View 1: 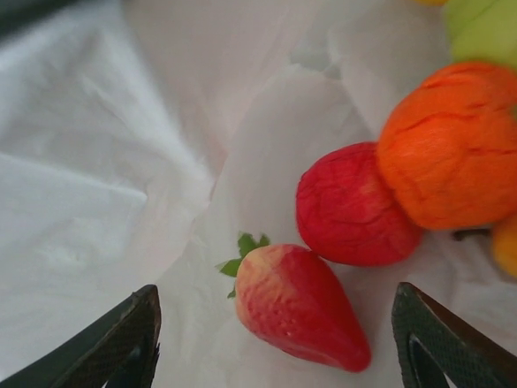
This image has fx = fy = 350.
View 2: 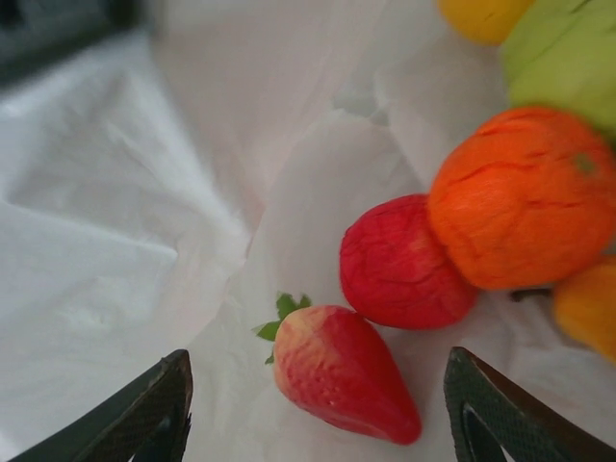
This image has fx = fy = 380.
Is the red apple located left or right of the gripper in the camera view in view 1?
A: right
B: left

A

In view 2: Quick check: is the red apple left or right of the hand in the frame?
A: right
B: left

A

